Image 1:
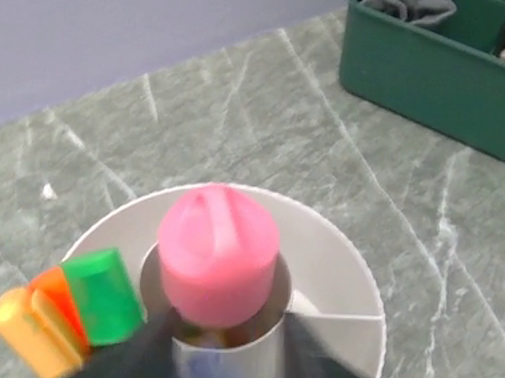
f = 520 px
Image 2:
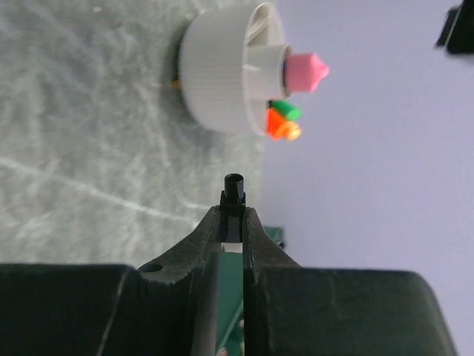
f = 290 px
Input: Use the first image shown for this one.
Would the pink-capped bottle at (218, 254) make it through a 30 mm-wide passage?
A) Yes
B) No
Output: B
